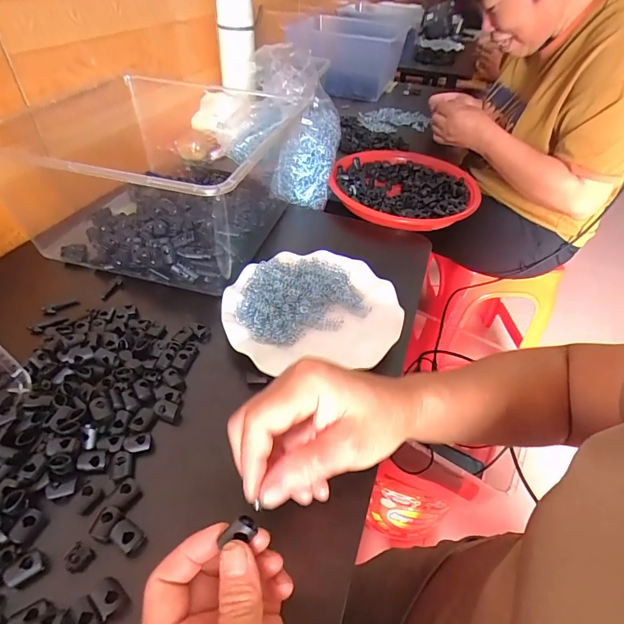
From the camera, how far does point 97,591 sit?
9.28 inches

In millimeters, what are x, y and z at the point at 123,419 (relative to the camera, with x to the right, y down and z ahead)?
(-155, 88, 318)

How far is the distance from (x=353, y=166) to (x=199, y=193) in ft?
1.360

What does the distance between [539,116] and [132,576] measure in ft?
3.005

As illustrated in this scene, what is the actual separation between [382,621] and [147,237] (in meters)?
0.478

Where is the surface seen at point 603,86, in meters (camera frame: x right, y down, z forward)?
(0.477, -0.370, 0.634)

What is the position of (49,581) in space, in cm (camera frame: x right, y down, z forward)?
(-16.9, 17.3, 24.9)

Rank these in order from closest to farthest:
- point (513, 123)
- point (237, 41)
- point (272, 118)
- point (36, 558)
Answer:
1. point (36, 558)
2. point (272, 118)
3. point (237, 41)
4. point (513, 123)

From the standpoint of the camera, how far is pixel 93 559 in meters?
0.256

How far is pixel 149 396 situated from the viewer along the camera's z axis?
33.8cm

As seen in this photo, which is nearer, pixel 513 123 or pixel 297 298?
pixel 297 298

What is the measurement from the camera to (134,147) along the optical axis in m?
0.620

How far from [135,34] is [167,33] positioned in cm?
23.3

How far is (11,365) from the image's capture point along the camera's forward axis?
1.012 feet

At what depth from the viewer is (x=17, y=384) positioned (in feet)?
1.047

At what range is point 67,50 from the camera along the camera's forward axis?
0.484 metres

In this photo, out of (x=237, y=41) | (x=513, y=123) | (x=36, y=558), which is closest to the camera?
(x=36, y=558)

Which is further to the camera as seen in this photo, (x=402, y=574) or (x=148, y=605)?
(x=402, y=574)

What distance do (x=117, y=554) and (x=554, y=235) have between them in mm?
943

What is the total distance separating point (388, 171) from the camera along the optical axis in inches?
26.89

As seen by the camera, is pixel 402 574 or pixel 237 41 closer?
pixel 402 574

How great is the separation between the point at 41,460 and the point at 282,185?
0.481 meters

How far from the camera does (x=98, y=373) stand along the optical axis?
1.146 ft
